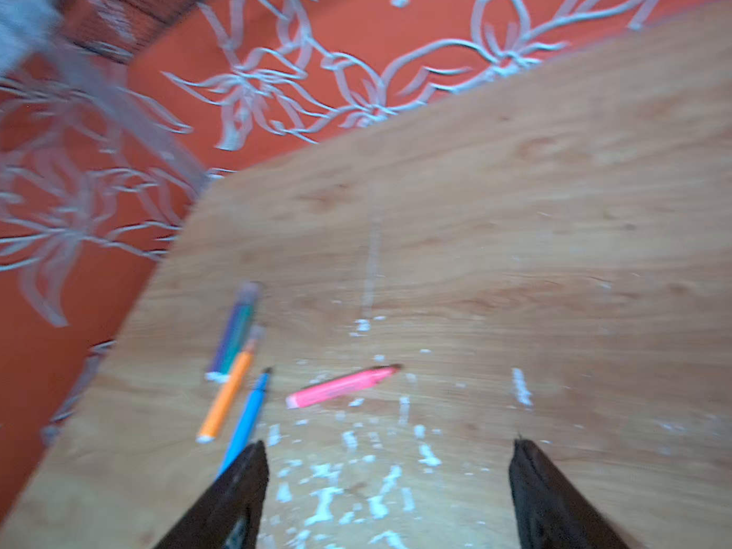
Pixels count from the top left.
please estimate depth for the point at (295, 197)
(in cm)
62.6
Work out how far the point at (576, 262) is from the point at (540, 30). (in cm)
34.9
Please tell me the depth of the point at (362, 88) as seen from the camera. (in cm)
60.2
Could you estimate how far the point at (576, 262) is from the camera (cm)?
30.0
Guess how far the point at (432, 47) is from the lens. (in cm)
51.7
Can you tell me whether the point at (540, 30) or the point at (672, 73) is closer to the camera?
point at (672, 73)
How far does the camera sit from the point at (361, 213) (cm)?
50.1
